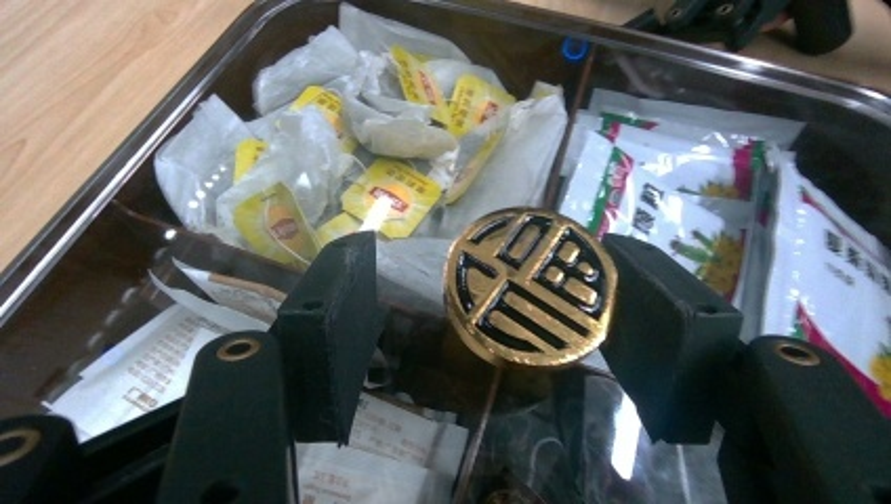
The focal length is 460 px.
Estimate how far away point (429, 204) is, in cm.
16.8
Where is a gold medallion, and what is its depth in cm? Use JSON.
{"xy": [530, 267], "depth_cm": 7.5}
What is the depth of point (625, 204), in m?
0.137
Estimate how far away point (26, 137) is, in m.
0.220
